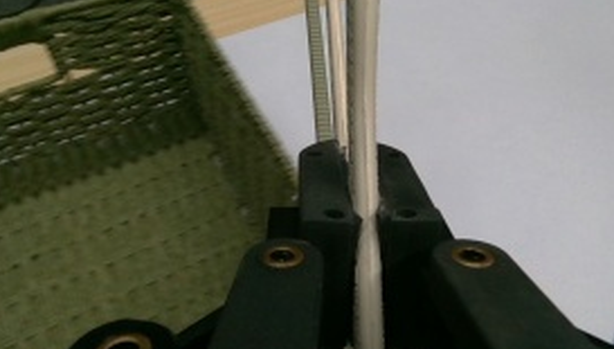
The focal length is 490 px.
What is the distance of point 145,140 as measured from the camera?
389mm

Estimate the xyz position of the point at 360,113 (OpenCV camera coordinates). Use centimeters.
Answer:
(1.0, -1.1, 8.8)

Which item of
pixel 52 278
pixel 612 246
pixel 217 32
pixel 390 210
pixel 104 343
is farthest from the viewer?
pixel 217 32

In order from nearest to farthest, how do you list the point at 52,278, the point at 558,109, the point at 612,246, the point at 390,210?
the point at 390,210, the point at 52,278, the point at 612,246, the point at 558,109

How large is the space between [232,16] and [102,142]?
217 millimetres

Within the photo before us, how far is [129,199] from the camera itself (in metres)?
0.36

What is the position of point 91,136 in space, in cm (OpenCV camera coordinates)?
(-16.7, -3.0, 38.3)

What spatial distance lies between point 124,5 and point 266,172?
0.490 feet

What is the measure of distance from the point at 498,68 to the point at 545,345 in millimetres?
470

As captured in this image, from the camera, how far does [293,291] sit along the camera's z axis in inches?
2.70

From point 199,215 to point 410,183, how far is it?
0.903ft

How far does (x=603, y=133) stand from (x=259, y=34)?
336 millimetres

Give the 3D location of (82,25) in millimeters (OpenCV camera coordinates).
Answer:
(-144, -95, 317)

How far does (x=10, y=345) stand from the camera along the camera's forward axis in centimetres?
29.4

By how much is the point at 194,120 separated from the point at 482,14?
338mm

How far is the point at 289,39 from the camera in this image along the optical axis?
0.48 m

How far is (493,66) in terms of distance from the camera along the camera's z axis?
1.582 feet

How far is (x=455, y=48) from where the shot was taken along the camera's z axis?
495 millimetres

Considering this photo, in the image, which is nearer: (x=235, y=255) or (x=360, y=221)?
(x=360, y=221)

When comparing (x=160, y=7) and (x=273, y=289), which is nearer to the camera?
(x=273, y=289)

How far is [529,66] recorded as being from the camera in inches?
19.14

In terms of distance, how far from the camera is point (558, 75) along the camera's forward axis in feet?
1.58

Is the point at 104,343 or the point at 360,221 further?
the point at 360,221
